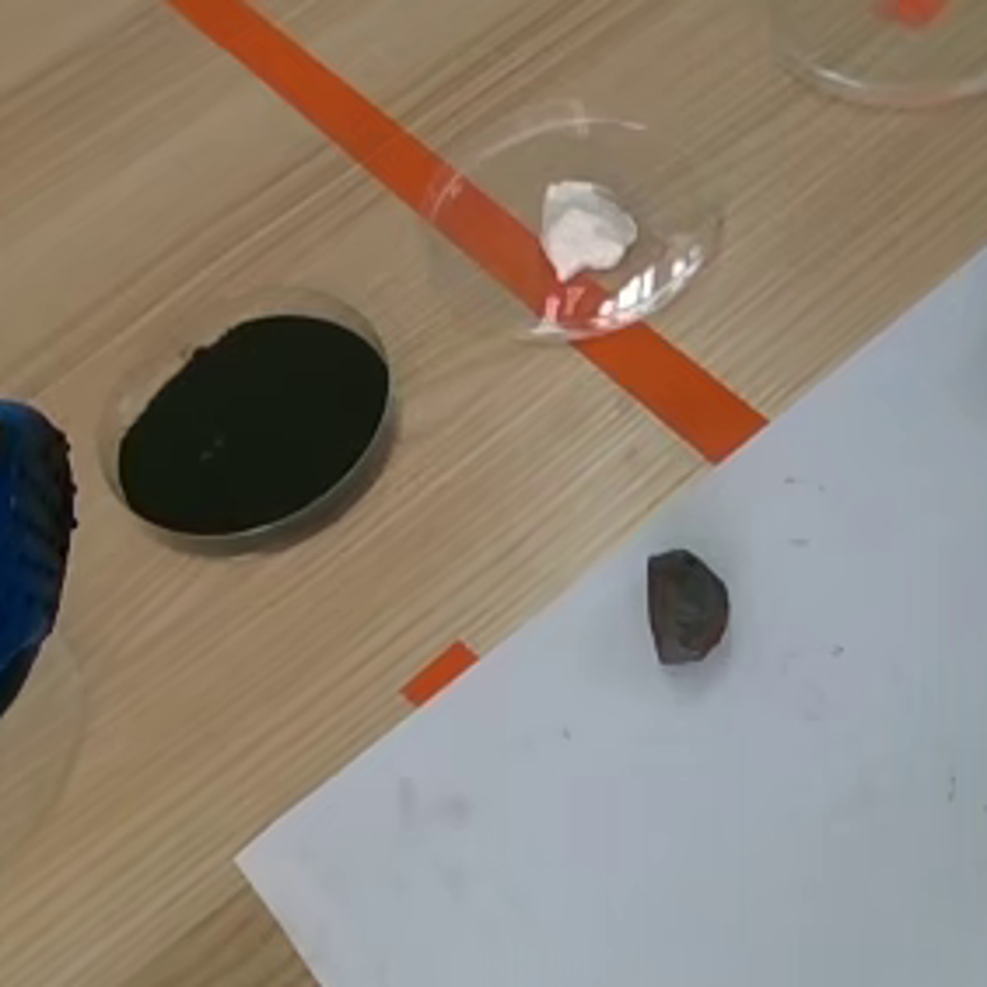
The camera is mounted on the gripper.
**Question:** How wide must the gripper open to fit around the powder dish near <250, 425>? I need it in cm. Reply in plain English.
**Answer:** 9.1 centimetres wide.

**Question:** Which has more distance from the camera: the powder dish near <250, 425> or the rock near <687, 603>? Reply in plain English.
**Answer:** The powder dish, I'd say.

